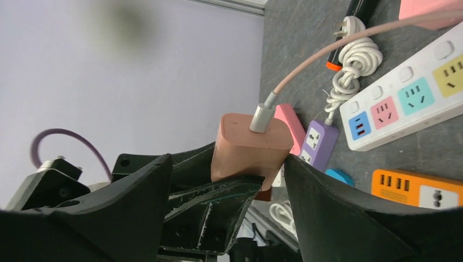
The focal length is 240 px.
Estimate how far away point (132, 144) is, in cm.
76.6
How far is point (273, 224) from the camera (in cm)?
65.2
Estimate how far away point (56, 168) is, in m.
0.18
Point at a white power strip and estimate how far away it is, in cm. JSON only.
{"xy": [412, 99], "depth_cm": 27.0}
